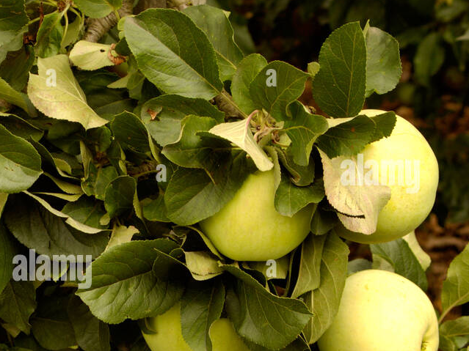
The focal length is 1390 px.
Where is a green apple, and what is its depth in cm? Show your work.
Position in the image: (401, 179)
Edge pixels: (393, 239), (404, 119)
Apparent size = √((404 - 393)² + (239 - 119)²) = 121 px
Physical size ≈ 7.6 cm
Distance from the camera = focal length · physical size / apparent size = 1390 · 7.6 / 121 = 87.3 cm
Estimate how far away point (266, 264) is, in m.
0.88
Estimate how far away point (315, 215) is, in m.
0.85
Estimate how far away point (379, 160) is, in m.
0.86
